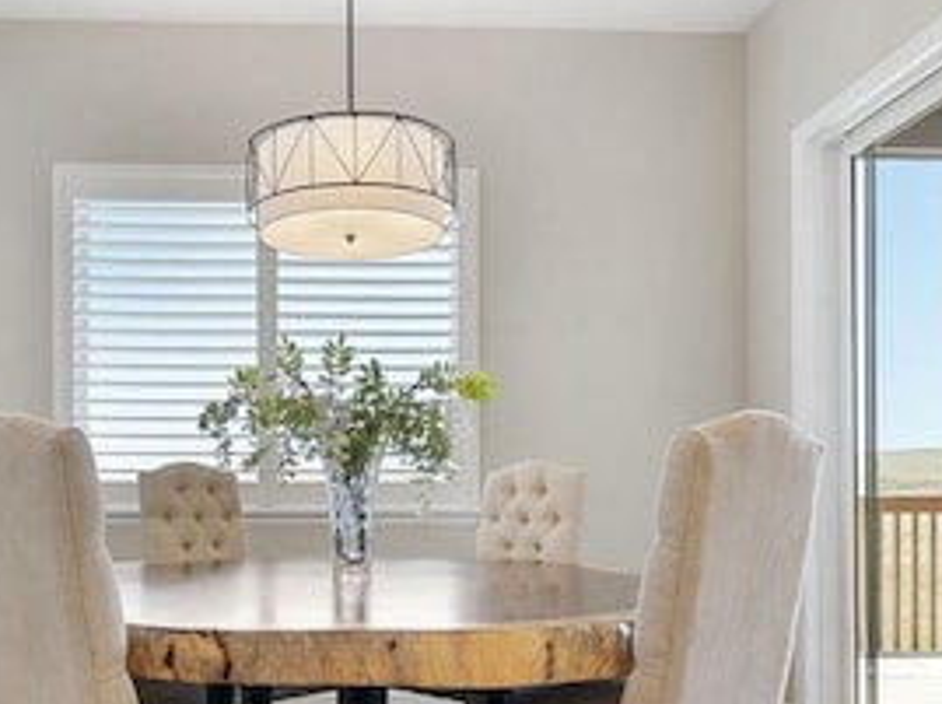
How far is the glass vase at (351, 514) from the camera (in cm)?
246.2
